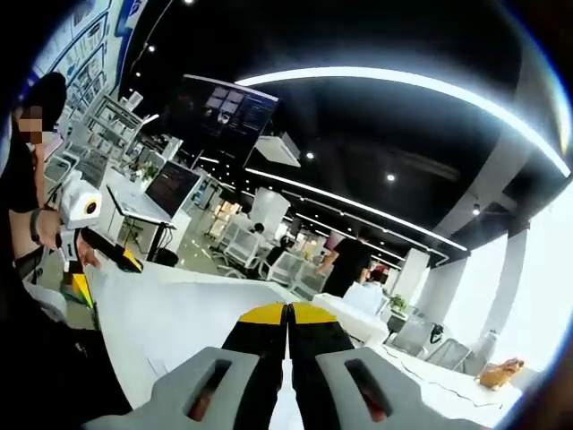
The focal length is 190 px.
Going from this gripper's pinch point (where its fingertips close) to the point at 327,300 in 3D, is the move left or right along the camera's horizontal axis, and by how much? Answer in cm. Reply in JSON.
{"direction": "right", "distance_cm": 18.5}

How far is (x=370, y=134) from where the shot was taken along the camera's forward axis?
2377 mm

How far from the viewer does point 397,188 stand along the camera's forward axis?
3.125 meters

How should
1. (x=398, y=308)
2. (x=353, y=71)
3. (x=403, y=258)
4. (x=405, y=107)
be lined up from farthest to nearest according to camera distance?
(x=403, y=258), (x=398, y=308), (x=405, y=107), (x=353, y=71)

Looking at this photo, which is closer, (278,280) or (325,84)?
(325,84)

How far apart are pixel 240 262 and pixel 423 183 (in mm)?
3389

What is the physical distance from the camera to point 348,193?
14.275ft

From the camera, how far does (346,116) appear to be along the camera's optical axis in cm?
229.2

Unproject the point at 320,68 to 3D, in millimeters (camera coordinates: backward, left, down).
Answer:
(-1291, -297, -1347)

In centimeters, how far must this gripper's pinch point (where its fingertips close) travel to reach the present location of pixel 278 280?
300.0

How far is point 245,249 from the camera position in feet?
10.279

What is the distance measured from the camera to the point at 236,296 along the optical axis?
73.0 centimetres

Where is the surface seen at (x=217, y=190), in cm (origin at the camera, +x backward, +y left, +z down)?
(-534.8, 209.8, -82.0)

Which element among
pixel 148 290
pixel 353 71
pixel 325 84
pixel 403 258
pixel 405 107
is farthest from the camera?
pixel 403 258

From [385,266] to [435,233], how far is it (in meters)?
2.271

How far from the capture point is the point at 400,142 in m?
2.156

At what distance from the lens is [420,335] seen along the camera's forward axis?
184.4 cm

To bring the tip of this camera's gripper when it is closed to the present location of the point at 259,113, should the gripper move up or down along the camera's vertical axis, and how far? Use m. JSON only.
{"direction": "up", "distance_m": 0.506}

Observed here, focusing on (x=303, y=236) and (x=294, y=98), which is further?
(x=303, y=236)

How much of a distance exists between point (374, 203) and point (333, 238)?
1.570m

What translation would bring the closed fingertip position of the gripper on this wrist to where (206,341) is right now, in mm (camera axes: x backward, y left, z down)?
(-227, 208, 246)

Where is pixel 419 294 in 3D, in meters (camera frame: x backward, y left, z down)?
(-4.657, -4.308, 2.495)

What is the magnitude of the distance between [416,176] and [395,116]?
122.4 centimetres

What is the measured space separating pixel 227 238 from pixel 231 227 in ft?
0.740

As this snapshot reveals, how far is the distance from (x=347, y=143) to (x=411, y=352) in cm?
344.4

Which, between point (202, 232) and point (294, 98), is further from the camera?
point (202, 232)

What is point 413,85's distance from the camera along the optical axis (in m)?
0.964
